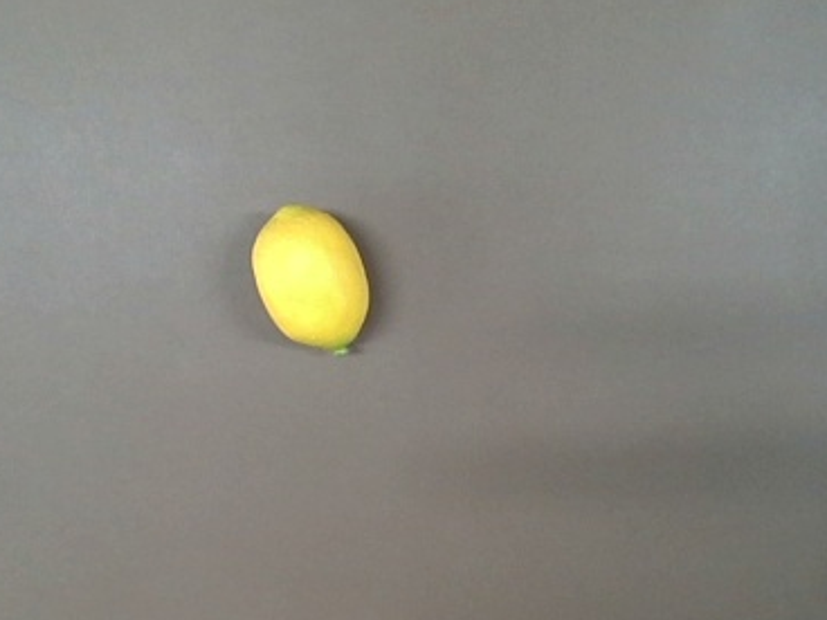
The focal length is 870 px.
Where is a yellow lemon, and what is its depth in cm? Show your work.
Location: (311, 281)
Edge pixels: (310, 207), (310, 344)
Size in pixels = 344 − 207 = 137 px
True size ≈ 7.9 cm
Depth = focal length × true size / size in pixels = 870 × 7.9 / 137 = 50.2 cm
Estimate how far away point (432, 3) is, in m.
0.520
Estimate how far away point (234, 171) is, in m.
0.541
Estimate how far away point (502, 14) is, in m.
0.519
